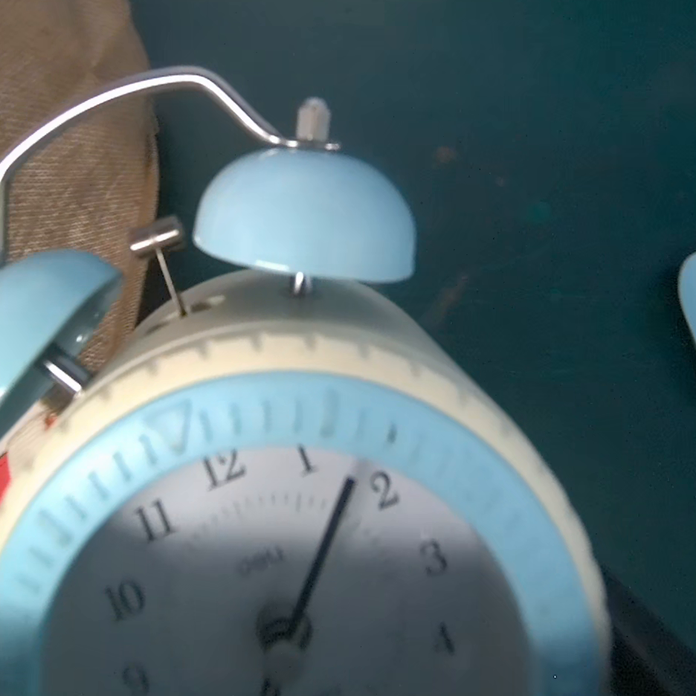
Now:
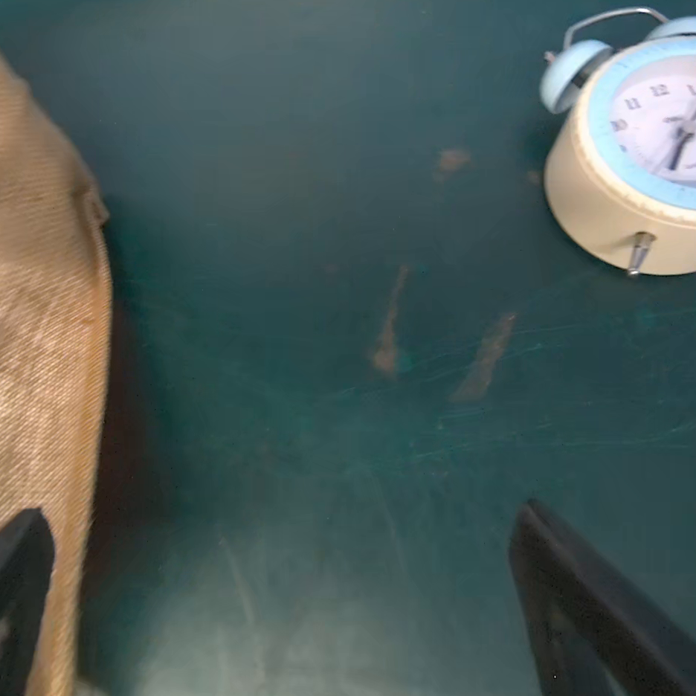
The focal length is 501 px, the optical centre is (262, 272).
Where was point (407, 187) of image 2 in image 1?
[407, 167]
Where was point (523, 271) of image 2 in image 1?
[479, 248]
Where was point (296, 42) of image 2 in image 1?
[337, 29]
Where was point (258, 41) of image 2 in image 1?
[306, 19]
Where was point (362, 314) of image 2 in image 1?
hidden
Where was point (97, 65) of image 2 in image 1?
out of view
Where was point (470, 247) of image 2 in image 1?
[445, 222]
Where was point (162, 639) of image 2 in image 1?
hidden
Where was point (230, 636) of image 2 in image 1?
hidden
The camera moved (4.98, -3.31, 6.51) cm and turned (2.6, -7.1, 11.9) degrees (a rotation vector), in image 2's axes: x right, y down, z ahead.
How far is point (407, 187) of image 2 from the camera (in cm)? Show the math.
In image 1: (407, 167)
Lens distortion: small, but non-square pixels can throw off triangulation
Depth by eye ≈ 27.4 cm
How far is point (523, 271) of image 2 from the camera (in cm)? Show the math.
In image 1: (479, 248)
Lens distortion: small
Corrected for the turn = (479, 248) rotated by (-2.6, 7.1, -11.9) degrees = (548, 216)
Disparity in y = 216 − 271 = -55 px
Pixels from centre = 216 − 272 = -56 px
Depth = (focal length × move down − pixels from centre × move ahead) / disparity = (501 × (-3.31) − (-56) × 6.51) / (-55) = (-1658.31 − (-364.56)) / (-55) = -1293.75 / (-55) = 23.5 cm
